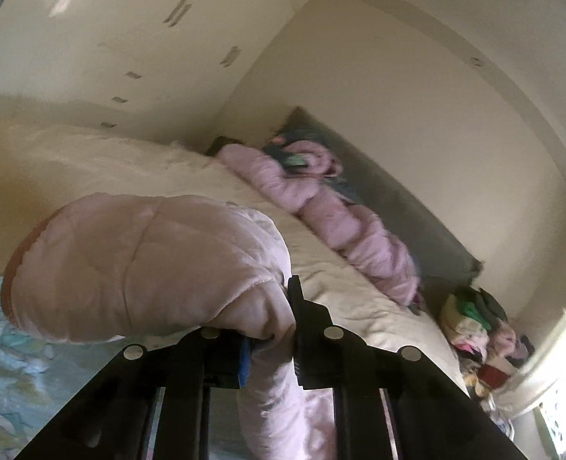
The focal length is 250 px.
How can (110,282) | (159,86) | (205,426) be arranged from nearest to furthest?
(205,426) < (110,282) < (159,86)

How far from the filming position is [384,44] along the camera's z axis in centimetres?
186.1

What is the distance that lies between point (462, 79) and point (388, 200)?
158.7 cm

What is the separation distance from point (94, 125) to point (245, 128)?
4.715 ft

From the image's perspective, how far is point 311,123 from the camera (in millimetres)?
1999

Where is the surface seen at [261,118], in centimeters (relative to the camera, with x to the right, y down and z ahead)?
(-19.7, -108.5, 228.1)

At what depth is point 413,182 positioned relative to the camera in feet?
6.47

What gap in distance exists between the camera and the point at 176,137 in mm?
2165

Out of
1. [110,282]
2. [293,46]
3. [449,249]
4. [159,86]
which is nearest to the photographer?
[110,282]

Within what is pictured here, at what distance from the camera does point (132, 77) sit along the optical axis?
1.29 metres

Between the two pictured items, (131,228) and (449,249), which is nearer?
(131,228)

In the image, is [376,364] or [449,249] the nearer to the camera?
[376,364]

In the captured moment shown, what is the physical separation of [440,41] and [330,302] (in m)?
2.79

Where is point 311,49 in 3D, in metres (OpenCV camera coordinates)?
(0.309, -1.804, 2.059)

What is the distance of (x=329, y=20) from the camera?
1.96 meters

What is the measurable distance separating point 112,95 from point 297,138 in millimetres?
1346

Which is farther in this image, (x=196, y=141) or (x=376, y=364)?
(x=196, y=141)

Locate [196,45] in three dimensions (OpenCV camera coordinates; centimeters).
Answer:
(-66.2, -145.2, 151.3)

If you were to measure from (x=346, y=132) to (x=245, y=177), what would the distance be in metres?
1.22

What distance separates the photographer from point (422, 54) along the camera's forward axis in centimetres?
177.0

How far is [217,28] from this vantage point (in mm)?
1517

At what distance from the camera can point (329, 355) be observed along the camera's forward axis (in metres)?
0.07

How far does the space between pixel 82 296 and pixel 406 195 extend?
7.157 ft
